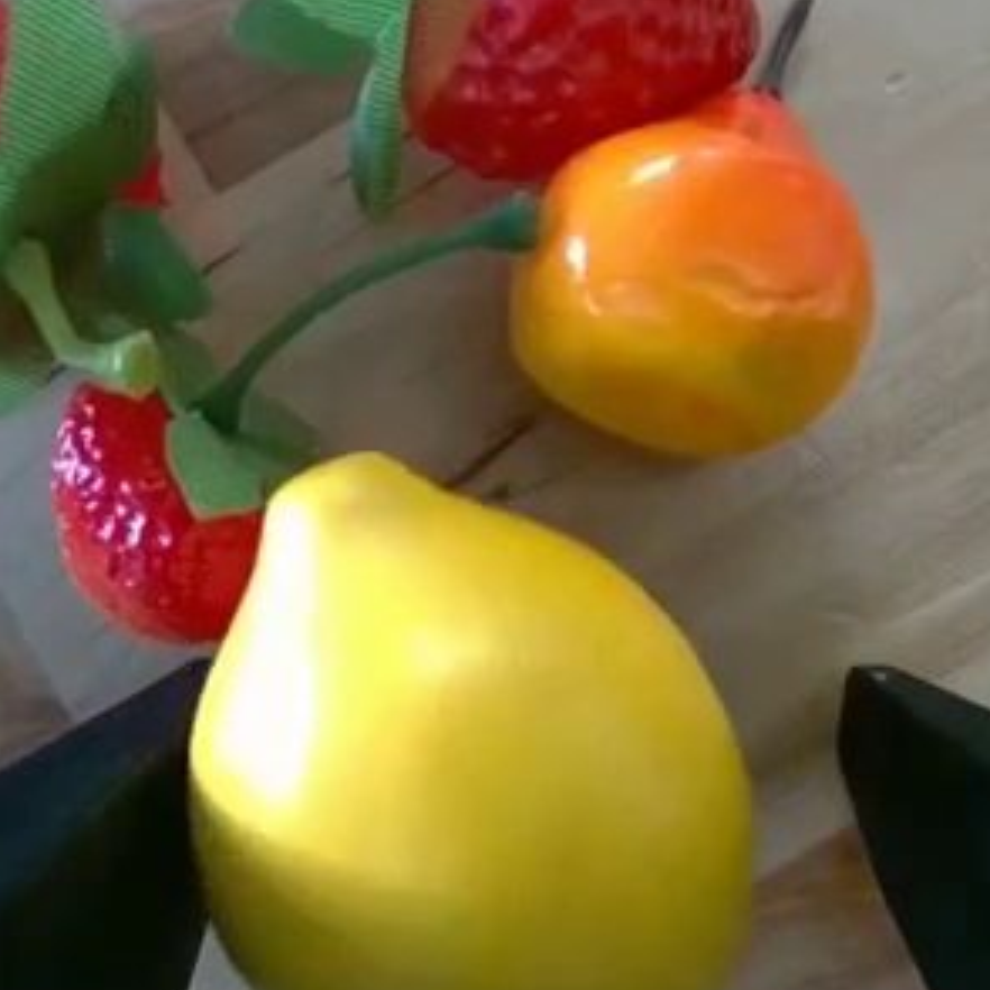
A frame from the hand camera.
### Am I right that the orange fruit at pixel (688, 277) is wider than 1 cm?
Yes.

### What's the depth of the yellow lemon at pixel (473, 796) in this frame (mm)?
71 mm.

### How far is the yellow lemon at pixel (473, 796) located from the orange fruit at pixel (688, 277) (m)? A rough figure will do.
0.04 m.

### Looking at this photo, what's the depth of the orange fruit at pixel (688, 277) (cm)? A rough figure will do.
8 cm.

